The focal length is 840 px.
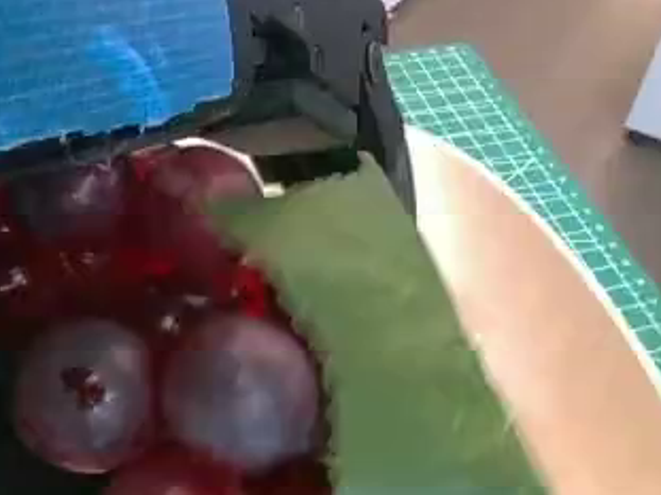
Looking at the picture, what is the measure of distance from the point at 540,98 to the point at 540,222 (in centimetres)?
174.4

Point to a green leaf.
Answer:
(417, 413)

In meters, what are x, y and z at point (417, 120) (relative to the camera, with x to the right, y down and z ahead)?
(0.040, -0.060, 0.404)

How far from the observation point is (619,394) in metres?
0.25

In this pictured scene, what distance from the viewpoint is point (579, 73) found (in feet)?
6.65

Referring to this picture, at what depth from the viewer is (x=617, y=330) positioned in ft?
0.82

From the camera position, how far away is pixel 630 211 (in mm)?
1679

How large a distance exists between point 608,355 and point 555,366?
20 mm

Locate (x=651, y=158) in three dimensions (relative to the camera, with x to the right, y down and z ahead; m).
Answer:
(0.658, -0.182, 1.804)

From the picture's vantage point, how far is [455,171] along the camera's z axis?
0.963 feet

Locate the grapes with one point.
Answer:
[171, 453]

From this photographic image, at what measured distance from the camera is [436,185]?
29.8 centimetres

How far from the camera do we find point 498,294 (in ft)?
0.94

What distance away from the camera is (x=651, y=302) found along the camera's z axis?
0.34 metres
